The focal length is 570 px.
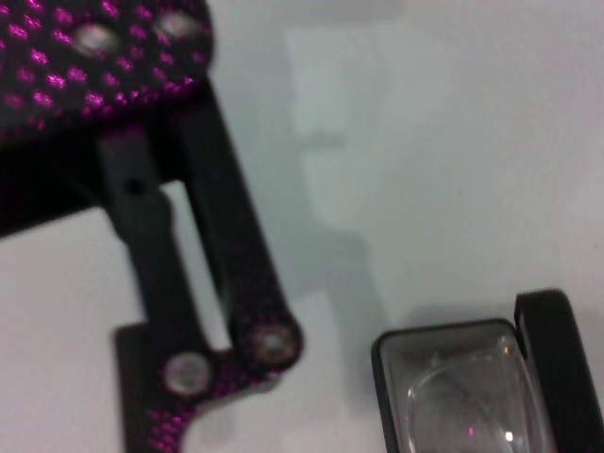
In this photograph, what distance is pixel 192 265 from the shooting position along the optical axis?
0.849 ft

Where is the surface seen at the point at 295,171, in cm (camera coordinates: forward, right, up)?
(28.2, -0.6, 2.8)

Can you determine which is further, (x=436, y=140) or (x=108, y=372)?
(x=436, y=140)

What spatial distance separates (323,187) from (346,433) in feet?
0.37

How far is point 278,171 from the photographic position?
11.03 inches

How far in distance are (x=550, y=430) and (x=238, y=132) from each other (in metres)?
0.19

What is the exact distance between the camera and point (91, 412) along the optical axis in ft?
0.75

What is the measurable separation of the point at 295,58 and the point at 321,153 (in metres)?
0.06

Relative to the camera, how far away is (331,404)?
24.5cm

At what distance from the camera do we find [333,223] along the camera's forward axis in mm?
275

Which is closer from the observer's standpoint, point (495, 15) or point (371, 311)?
point (371, 311)

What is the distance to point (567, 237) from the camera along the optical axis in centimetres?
29.2

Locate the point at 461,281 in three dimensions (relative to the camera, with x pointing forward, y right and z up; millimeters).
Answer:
(274, 73, -26)

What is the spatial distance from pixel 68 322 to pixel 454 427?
167mm

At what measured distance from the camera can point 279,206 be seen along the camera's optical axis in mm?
274

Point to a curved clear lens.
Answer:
(462,407)

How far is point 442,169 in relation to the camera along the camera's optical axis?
0.966 ft

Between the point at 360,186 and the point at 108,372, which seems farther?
the point at 360,186
